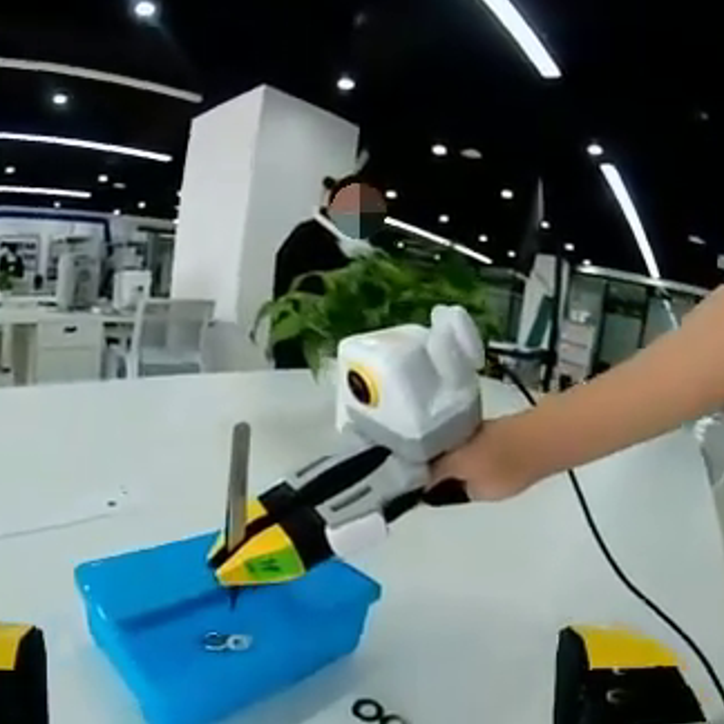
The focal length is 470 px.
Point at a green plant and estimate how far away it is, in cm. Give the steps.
Location: (380, 291)
Endpoints: (256, 327), (483, 286)
Apparent span = √((483 − 256)² + (327 − 286)²) = 231 px
True span ≈ 37.4 cm
Distance from the camera = focal length × true span ÷ apparent span = 470 × 37.4 ÷ 231 = 76.1 cm
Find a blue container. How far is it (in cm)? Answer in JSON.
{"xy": [157, 597], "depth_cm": 30.9}
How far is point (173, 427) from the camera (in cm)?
74.5
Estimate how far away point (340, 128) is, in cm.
334.6
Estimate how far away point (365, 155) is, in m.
3.753
